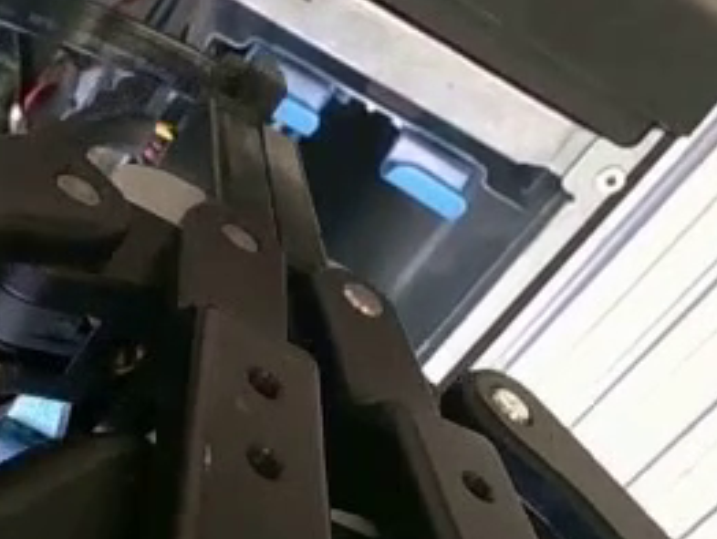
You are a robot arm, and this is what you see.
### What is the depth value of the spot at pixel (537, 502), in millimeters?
The spot at pixel (537, 502) sits about 116mm away.

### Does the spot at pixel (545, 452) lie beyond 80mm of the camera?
Yes

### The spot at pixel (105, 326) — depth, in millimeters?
The camera is 113mm from the spot at pixel (105, 326).

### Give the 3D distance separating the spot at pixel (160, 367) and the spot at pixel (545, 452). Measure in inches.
Roughly 1.7in.

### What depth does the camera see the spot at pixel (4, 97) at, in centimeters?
33.4cm or so.

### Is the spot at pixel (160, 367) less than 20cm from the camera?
Yes

